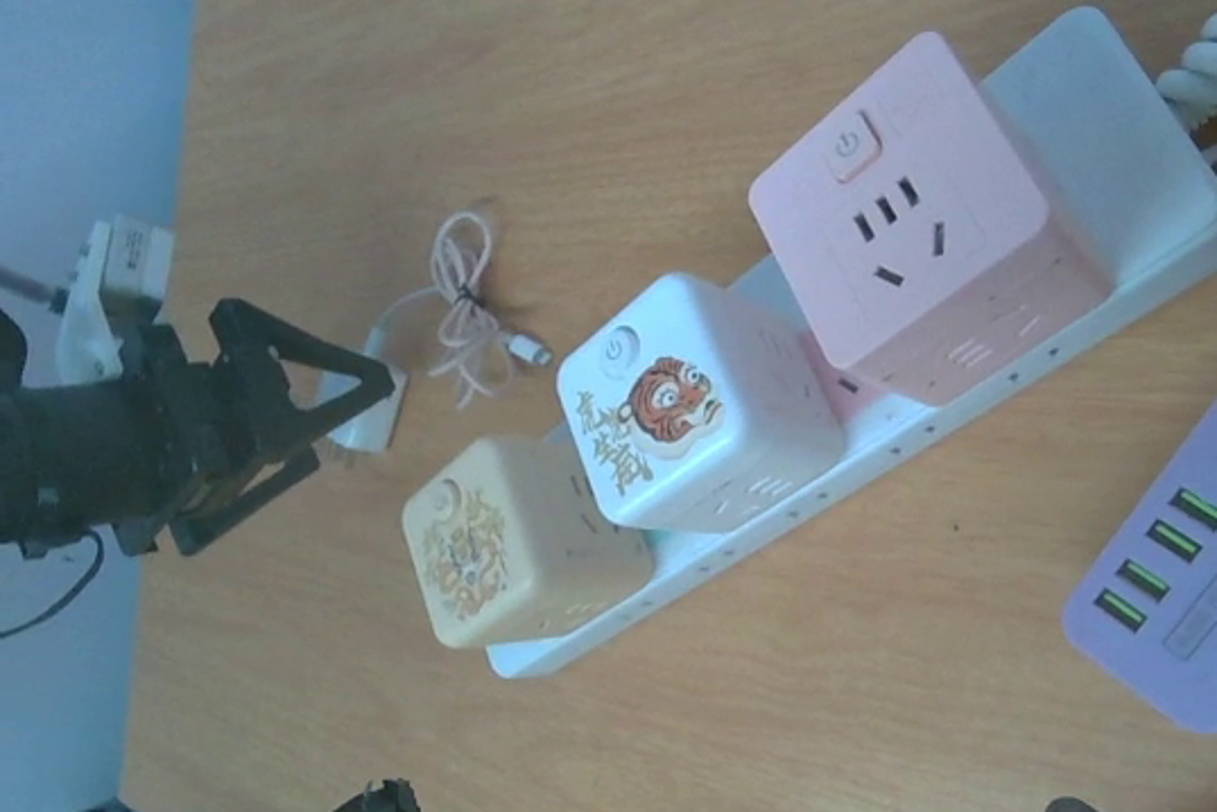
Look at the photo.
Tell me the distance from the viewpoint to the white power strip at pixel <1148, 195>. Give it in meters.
0.224 m

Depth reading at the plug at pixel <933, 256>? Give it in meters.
0.197 m

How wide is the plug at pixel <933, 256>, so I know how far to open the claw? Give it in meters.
0.060 m

